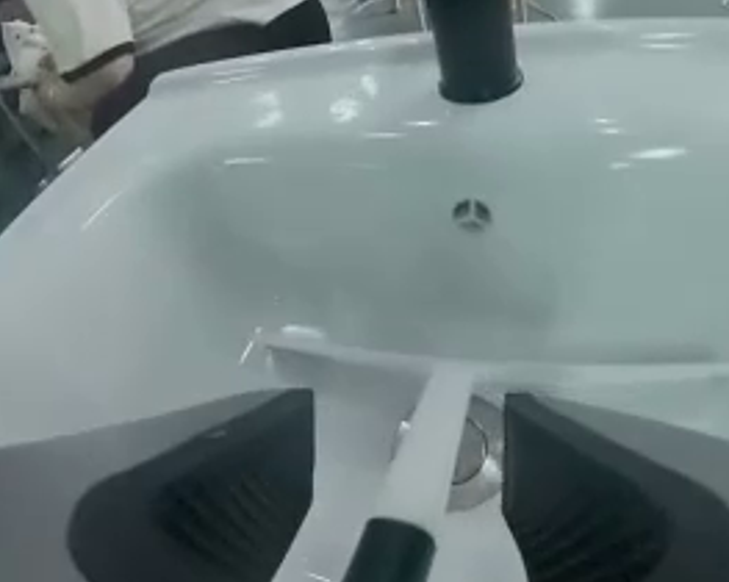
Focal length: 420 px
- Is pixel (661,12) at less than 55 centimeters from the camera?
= nope
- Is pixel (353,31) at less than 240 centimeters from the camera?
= yep
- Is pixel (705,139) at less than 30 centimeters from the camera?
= yep
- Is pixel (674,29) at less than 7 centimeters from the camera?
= nope
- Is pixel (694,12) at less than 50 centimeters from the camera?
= nope
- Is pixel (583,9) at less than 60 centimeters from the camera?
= nope
